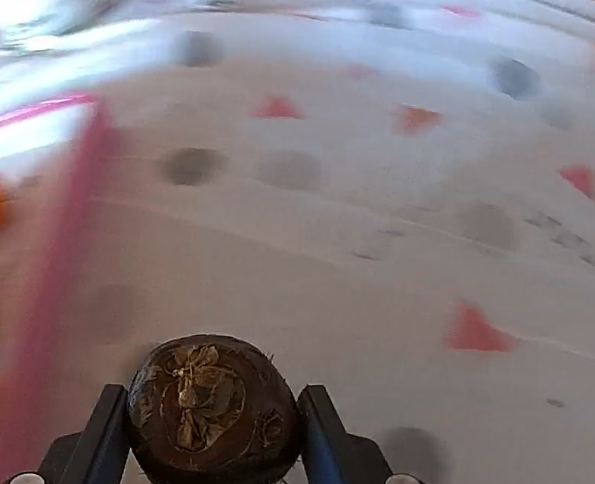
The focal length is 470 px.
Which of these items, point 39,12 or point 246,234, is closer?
point 246,234

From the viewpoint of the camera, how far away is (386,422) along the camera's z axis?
16.1 cm

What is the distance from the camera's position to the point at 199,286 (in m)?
0.201

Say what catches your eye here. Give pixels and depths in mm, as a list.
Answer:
- dark round fruit [212, 422]: 93 mm
- pink-rimmed tray [54, 288]: 188 mm
- tablecloth [450, 235]: 212 mm

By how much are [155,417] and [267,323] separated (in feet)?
0.319

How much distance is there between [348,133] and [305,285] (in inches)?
3.99

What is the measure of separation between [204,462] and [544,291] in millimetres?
168

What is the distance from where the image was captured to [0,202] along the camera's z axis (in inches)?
8.78

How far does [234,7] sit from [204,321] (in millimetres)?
288

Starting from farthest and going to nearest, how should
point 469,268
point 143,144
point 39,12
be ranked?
1. point 39,12
2. point 143,144
3. point 469,268

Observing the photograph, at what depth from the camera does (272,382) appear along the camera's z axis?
0.342 ft

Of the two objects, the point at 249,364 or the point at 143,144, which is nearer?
the point at 249,364

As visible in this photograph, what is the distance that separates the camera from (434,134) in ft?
0.833

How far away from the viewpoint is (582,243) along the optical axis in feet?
0.671

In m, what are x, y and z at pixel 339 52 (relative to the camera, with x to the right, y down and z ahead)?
(0.032, -0.127, 0.295)

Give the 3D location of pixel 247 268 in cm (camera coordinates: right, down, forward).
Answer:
(-2.2, 1.2, 20.6)

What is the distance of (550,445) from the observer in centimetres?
14.9

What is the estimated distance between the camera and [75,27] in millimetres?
404
